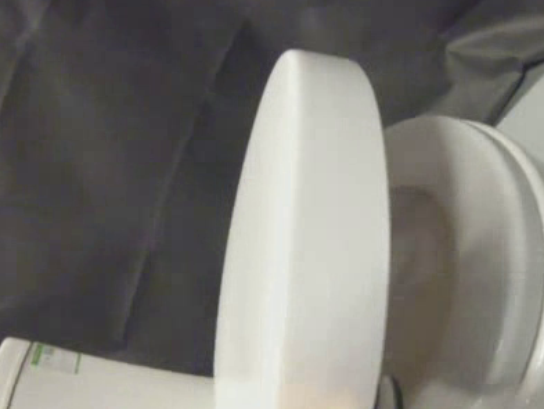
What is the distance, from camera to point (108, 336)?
3.527 feet

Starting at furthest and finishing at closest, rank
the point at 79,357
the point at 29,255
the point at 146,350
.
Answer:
the point at 146,350 → the point at 29,255 → the point at 79,357

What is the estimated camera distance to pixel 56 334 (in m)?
1.020

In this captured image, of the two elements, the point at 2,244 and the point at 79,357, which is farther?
the point at 2,244

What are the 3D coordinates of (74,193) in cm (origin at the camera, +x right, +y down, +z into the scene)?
(-43.5, -3.7, 89.9)

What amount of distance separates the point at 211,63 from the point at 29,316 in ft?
2.637

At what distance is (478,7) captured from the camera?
2.566 ft

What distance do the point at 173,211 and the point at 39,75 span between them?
46.2 cm

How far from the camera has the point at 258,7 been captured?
815 mm

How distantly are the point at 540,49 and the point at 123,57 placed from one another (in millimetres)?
854

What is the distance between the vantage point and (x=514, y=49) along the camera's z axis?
2.643 feet

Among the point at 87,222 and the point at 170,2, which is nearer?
the point at 170,2

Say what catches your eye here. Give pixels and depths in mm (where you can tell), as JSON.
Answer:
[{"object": "black cloth", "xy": [107, 88], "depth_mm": 827}, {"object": "bowl", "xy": [517, 294]}]

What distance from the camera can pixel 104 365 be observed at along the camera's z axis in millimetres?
549

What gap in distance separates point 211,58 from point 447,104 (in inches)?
21.40

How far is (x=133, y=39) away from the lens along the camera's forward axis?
0.798 m

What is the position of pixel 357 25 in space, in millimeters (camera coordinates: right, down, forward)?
(153, -425, 839)

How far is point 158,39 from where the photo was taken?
0.810 metres
